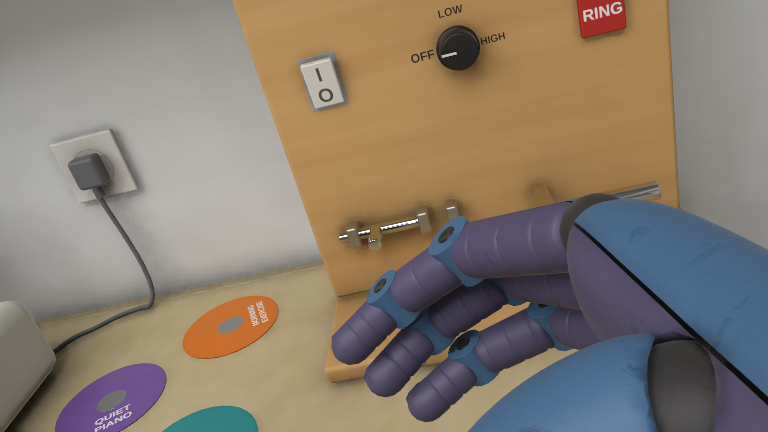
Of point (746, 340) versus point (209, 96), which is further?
point (209, 96)

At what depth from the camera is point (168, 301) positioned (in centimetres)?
83.2

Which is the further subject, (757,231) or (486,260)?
(757,231)

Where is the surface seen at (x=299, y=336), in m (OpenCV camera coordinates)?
(-0.094, 0.134, 0.675)

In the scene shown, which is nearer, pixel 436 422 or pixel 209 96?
pixel 436 422

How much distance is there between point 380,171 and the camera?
2.022 ft

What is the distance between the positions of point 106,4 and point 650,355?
746 millimetres

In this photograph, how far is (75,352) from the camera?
0.77 metres

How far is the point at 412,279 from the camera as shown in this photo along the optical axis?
0.623ft

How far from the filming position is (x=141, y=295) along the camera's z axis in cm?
86.2

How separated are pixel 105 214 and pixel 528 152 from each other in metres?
0.56

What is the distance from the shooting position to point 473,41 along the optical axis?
0.54m

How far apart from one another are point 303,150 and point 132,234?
34.6 cm

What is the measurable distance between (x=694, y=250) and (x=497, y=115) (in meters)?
0.51

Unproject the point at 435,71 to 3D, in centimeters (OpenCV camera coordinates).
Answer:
(4.8, -13.6, 57.0)

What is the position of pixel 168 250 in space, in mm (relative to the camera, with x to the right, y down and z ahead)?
(-294, 47, 829)

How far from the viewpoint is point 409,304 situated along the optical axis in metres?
0.19

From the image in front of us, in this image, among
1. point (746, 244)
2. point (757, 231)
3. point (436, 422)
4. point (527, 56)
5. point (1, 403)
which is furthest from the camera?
point (757, 231)

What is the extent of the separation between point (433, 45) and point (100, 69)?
0.42 m

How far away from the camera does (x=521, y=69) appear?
56.7 cm

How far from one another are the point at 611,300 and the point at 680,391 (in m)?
0.03

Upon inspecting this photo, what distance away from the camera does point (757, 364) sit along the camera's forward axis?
0.07m

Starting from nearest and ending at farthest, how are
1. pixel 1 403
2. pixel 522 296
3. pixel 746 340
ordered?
pixel 746 340 < pixel 522 296 < pixel 1 403
